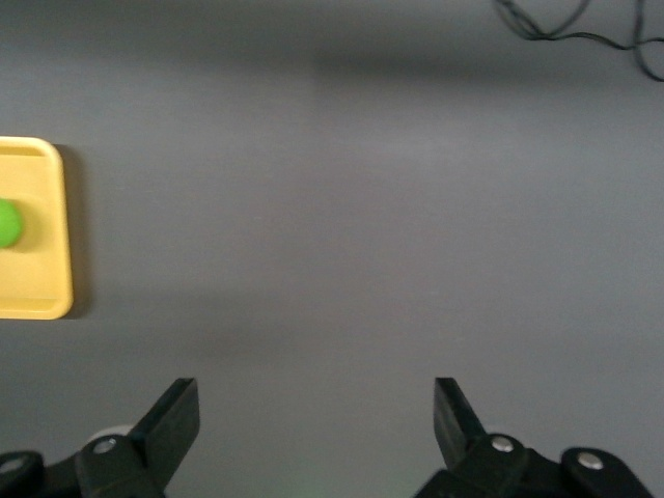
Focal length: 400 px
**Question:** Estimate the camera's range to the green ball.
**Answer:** ~56.7 cm

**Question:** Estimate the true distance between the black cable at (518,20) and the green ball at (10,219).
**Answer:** ~77.3 cm

